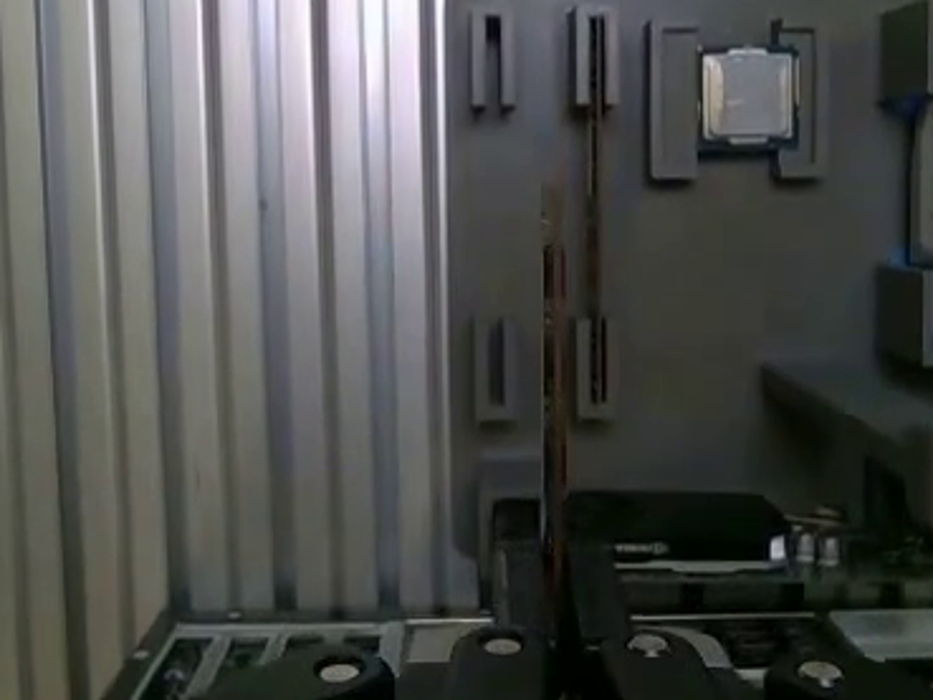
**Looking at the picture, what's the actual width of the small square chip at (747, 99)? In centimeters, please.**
Somewhere near 3.5 cm.

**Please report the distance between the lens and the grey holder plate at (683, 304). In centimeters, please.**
Close to 37.1 cm.

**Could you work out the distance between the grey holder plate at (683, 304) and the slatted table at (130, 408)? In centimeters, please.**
Around 21.0 cm.

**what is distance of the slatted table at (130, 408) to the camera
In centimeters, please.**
Close to 37.4 cm.

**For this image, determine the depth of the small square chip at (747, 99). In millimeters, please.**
The depth is 355 mm.

